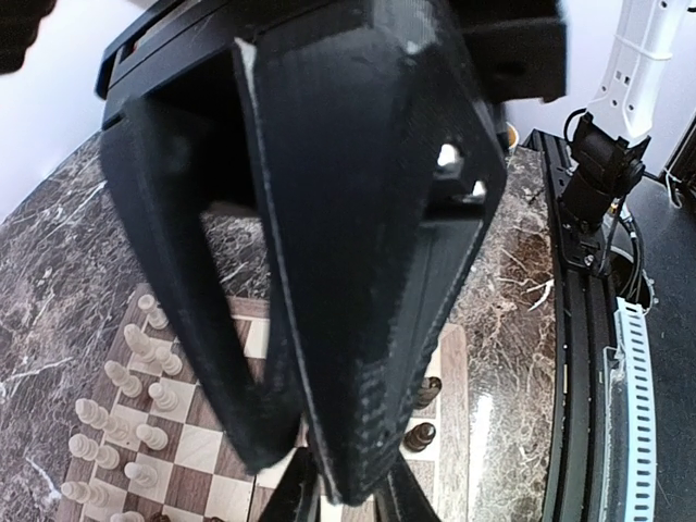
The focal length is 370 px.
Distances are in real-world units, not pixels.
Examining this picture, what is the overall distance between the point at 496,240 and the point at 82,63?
0.69m

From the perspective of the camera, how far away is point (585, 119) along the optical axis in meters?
0.31

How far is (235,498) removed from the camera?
203mm

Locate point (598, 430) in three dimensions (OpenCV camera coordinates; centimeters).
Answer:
(23.0, 14.8, 25.1)

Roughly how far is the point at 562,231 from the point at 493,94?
15.79 inches

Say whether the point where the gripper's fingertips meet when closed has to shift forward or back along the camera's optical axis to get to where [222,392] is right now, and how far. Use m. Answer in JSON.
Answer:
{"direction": "back", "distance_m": 0.029}

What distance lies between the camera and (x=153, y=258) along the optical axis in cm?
5.7

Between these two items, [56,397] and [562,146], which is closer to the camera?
[56,397]

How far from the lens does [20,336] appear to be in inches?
11.18

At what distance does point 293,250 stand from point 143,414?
10.19 inches

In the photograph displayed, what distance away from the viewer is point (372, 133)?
3.9 cm

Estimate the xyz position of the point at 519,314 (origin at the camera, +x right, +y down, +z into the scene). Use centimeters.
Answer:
(17.4, 5.0, 33.0)

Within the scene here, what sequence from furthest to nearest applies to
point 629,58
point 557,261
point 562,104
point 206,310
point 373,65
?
1. point 562,104
2. point 557,261
3. point 629,58
4. point 206,310
5. point 373,65

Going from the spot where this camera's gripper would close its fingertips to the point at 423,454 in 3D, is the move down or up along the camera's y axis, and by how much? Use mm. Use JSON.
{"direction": "down", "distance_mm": 77}

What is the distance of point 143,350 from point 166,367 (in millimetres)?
22

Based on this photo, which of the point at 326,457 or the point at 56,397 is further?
the point at 56,397

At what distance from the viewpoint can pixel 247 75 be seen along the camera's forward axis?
42mm

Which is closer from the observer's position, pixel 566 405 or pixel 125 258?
pixel 566 405

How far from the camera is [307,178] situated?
0.140 ft

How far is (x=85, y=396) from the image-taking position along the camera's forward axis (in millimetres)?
258

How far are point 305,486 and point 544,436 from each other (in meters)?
0.27

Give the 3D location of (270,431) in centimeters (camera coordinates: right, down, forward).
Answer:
(-1.4, 3.5, 7.1)

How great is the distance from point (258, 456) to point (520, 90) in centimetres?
9.2

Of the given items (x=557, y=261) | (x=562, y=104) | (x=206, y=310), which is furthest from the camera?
(x=562, y=104)

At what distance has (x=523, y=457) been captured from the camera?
0.24 metres

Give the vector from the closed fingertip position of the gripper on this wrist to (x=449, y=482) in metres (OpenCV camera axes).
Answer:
(0.072, 0.094, 0.122)

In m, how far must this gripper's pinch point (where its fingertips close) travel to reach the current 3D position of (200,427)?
0.18
